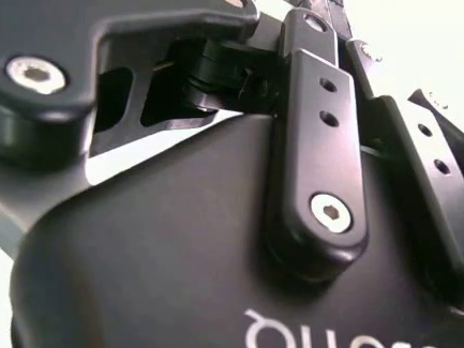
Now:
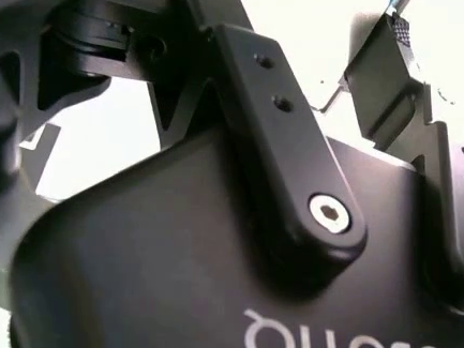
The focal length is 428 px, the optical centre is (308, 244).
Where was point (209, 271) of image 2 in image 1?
moved
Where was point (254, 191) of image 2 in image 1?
moved
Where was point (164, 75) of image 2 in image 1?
moved
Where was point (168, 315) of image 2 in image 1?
on the gripper
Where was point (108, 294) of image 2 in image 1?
on the gripper
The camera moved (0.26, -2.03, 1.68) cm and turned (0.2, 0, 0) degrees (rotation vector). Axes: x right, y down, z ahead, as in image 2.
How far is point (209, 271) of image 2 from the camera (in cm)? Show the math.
In image 1: it moved, so can't triangulate
Depth ≈ 6.8 cm
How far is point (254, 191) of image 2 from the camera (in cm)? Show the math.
In image 1: it moved, so can't triangulate
Depth ≈ 7.9 cm
